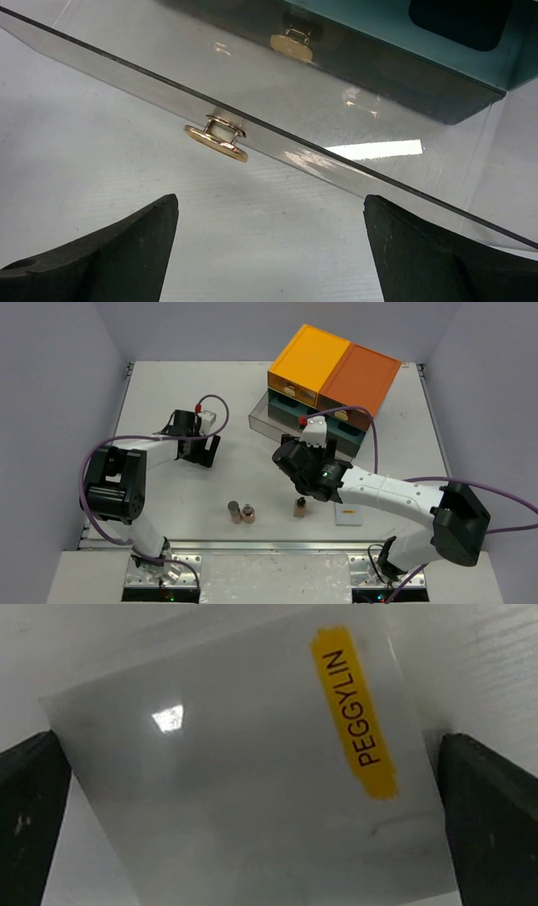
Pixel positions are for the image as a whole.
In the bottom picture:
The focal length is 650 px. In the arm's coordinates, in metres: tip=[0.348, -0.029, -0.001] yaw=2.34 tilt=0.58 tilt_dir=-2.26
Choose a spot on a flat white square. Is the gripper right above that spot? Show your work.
Flat white square: at (240, 779)
Spot straight below the gripper: (251, 750)
Offset right in the image ~ -0.002 m
Offset up in the image ~ -0.002 m
Image right, in the arm's axes = (cos(yaw), sin(yaw)) = (cos(2.34), sin(2.34)) = (-0.696, 0.718)
Image up, in the arm's axes = (-sin(yaw), cos(yaw)) = (-0.718, -0.696)
Move = offset right * image right + offset up * image up = -0.002 * (-0.696, 0.718) + (-0.002) * (-0.718, -0.696) = (0.003, 0.000) m
Goal = tip + move = (0.348, -0.029) + (0.003, 0.000) = (0.351, -0.029) m
Distance to move = sqrt(0.003**2 + 0.000**2) = 0.003 m
Lined up (within 0.02 m)? 0.003 < 0.02, so yes
